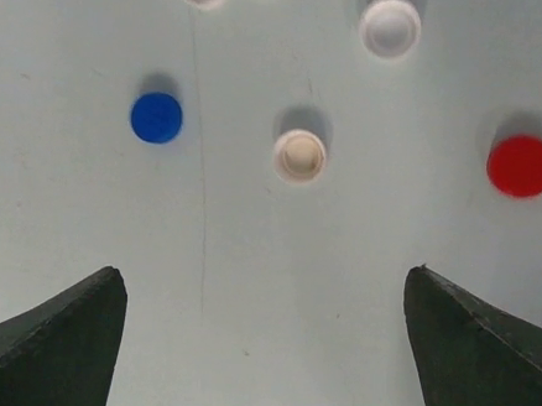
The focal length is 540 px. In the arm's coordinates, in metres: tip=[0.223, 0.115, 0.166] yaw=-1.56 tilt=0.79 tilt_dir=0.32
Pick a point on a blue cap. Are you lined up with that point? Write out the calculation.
Blue cap: pixel (157, 116)
Going straight down, the gripper lands at: (349, 209)
Offset right in the image: about -0.111 m
Offset up in the image: about 0.053 m
Image right, in the arm's axes = (cos(yaw), sin(yaw)) = (cos(-1.56), sin(-1.56)) = (0.011, -1.000)
Image up, in the arm's axes = (-sin(yaw), cos(yaw)) = (1.000, 0.011)
Move = offset right * image right + offset up * image up = -0.111 * (0.011, -1.000) + 0.053 * (1.000, 0.011) = (0.052, 0.112) m
Target = tip + move = (0.223, 0.115) + (0.052, 0.112) = (0.275, 0.227) m
Distance to move = sqrt(0.052^2 + 0.112^2) = 0.123 m
Lined up (within 0.02 m)? 0.123 >= 0.02, so no
